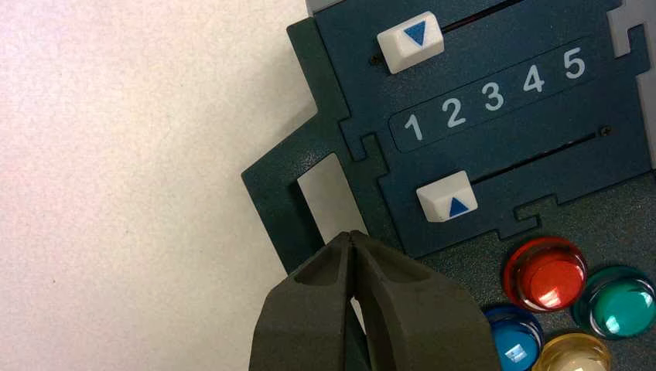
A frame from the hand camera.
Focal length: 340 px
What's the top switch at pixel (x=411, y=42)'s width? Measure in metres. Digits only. 0.018
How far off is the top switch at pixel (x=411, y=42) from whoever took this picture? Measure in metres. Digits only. 0.102
